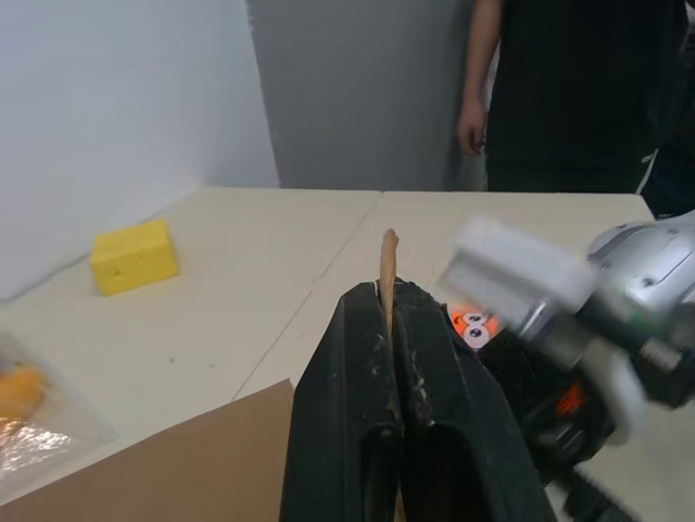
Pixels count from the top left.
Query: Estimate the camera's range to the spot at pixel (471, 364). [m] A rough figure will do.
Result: 0.07 m
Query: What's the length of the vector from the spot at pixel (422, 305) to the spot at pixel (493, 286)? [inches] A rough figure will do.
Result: 2 in
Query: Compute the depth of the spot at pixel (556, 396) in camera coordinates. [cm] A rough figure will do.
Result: 16 cm
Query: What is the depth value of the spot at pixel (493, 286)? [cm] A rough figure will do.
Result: 13 cm
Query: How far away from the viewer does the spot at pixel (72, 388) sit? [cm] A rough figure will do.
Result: 39 cm
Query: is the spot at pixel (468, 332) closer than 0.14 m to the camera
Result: no
